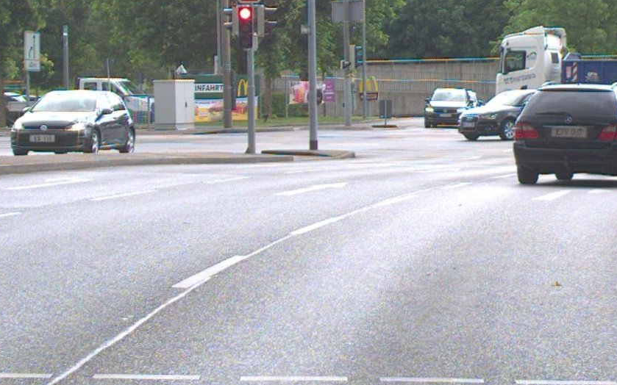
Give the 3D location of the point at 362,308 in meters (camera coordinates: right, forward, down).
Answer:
(0.33, 15.57, 0.71)

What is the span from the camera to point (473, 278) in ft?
59.3

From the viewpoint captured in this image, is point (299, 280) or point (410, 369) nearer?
point (410, 369)

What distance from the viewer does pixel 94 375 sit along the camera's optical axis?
12184 mm

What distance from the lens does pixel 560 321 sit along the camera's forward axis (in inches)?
592

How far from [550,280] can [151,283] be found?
114 inches

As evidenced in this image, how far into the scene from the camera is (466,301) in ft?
53.7

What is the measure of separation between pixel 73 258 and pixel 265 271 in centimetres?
191

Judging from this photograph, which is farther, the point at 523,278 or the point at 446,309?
the point at 523,278

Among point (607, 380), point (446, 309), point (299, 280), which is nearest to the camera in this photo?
point (607, 380)

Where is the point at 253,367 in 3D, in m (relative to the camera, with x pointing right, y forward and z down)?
(-0.27, 12.52, 0.86)

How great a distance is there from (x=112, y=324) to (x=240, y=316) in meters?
0.91

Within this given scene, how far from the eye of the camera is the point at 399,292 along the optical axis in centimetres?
1673

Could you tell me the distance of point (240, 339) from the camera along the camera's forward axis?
45.3ft

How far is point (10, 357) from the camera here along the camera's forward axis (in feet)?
41.8

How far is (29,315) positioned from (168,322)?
0.90 m

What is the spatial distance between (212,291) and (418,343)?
10.5 ft

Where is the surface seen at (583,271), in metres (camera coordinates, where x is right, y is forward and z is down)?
(2.04, 18.68, 0.58)

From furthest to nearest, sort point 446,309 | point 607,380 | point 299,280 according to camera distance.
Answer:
point 299,280, point 446,309, point 607,380

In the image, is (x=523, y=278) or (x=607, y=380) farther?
(x=523, y=278)

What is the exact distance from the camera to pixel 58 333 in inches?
551

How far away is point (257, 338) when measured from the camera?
13830mm

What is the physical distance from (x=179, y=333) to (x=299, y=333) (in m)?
0.67
